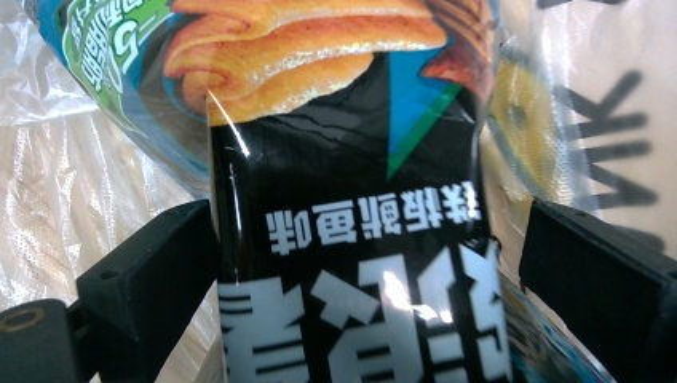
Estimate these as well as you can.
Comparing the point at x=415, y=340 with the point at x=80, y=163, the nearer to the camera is the point at x=415, y=340.
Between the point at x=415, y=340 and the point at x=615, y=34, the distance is 138 millimeters.
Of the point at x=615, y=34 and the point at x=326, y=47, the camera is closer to the point at x=326, y=47.
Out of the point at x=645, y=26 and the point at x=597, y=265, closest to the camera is the point at x=597, y=265.
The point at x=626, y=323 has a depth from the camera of 63 millimeters.
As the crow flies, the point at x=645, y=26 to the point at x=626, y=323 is 110 millimeters.
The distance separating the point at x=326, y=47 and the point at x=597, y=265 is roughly 67 millimeters.
